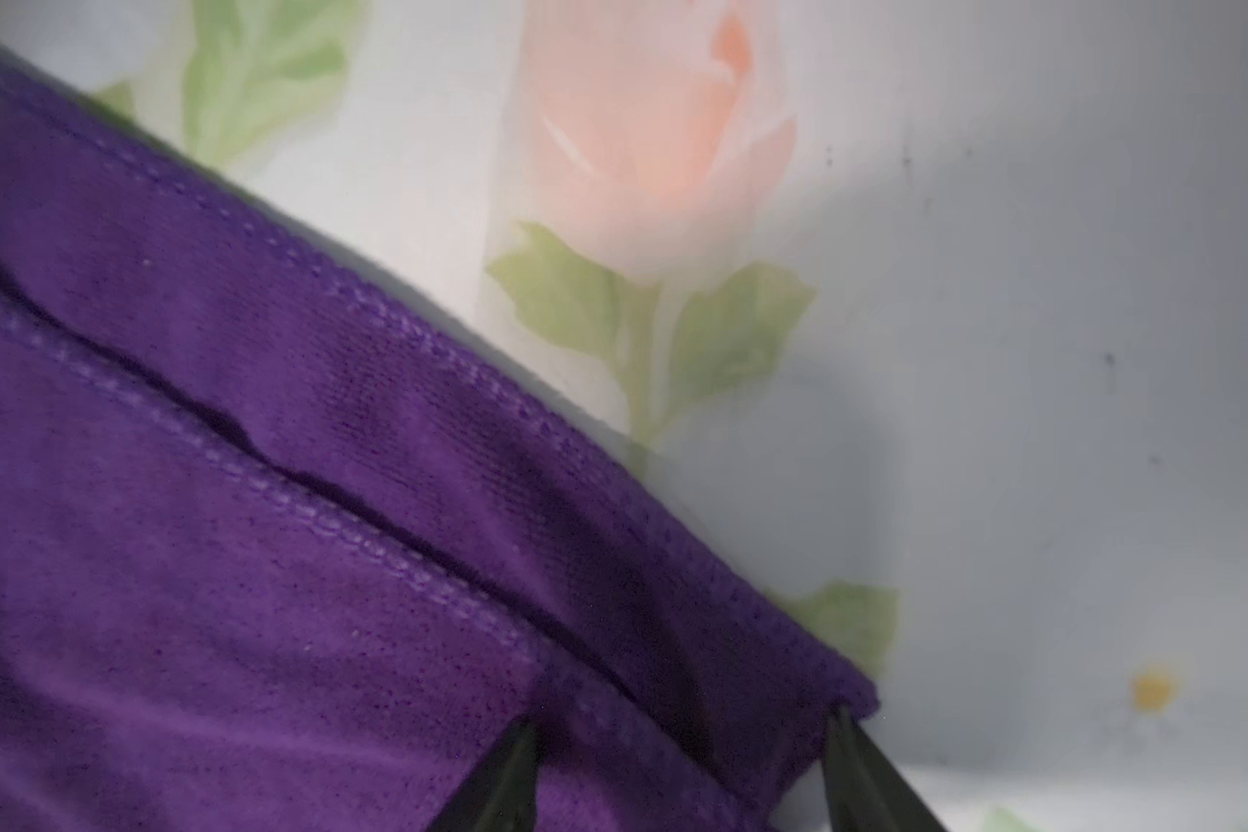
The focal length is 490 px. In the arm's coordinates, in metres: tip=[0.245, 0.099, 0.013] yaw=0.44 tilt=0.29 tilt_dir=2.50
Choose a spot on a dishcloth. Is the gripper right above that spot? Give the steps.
Dishcloth: pixel (264, 604)
Spot straight below the gripper: (666, 728)
Offset right in the picture ~ -0.080 m
Offset up in the picture ~ 0.020 m
Picture right, in the arm's axes = (cos(yaw), sin(yaw)) = (cos(0.44), sin(0.44)) = (0.905, 0.426)
Picture up, in the arm's axes = (-sin(yaw), cos(yaw)) = (-0.426, 0.905)
Move = offset right * picture right + offset up * picture up = -0.080 * (0.905, 0.426) + 0.020 * (-0.426, 0.905) = (-0.081, -0.016) m
New position = tip + move = (0.245, 0.099) + (-0.081, -0.016) = (0.164, 0.083) m
Distance to move = sqrt((-0.081)**2 + (-0.016)**2) = 0.083 m
Lined up (within 0.02 m)? 0.083 >= 0.02, so no
